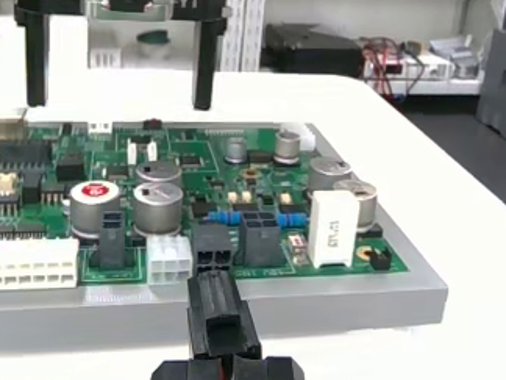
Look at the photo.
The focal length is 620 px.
Q: If the white connector gets towed away from the middle of the image, which side goes last, right or left?
A: right
Q: If the camera faces along -z, as in OpenGL, which would have the larger z coordinate, the white connector or the plug?
A: the plug
Q: If I tell someone to run a cable straight from the camera to one object, which needs more cable, the plug or the white connector?
A: the white connector
Q: A hand reaching in from which edge of the photo is more likely to knock the white connector, right or left?
A: left
